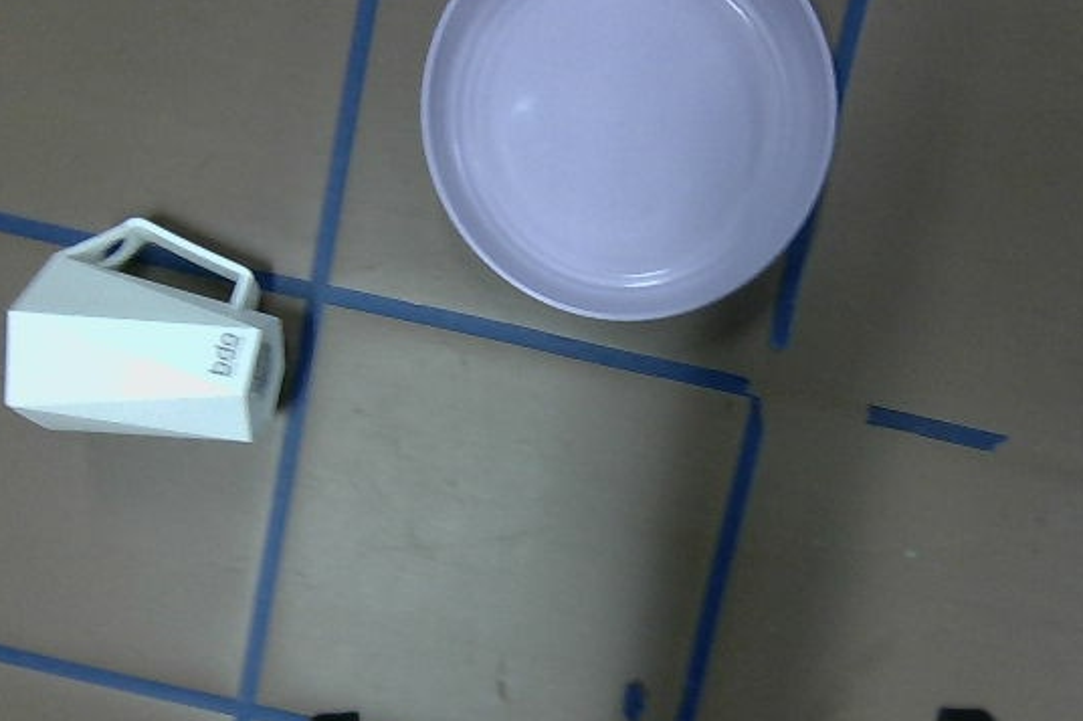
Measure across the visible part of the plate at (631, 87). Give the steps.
Actual size ≈ 19.9 cm
Edges: (423, 109), (835, 109)
Apparent size = 835 - 423 = 412 px
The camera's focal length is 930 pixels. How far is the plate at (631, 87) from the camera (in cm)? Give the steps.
Distance from the camera = focal length · actual size / apparent size = 930 · 19.9 / 412 = 44.9 cm
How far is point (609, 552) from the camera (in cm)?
50.7
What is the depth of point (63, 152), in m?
0.485
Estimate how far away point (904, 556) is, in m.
0.503
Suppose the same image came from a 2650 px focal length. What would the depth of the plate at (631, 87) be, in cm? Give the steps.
Distance from the camera = focal length · actual size / apparent size = 2650 · 19.9 / 412 = 128.0 cm
